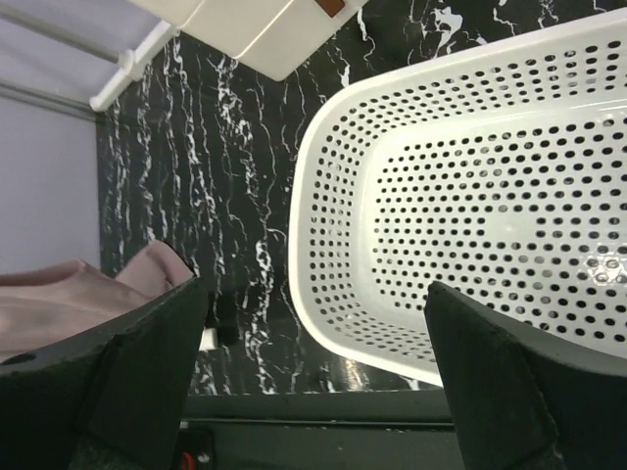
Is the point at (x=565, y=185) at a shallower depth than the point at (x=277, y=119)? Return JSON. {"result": true}
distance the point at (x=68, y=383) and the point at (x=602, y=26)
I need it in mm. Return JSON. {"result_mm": 311}
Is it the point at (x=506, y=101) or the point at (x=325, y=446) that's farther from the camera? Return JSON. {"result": "point at (x=325, y=446)"}
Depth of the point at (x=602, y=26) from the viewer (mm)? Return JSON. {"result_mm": 229}
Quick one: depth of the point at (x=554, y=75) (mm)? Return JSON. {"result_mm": 278}
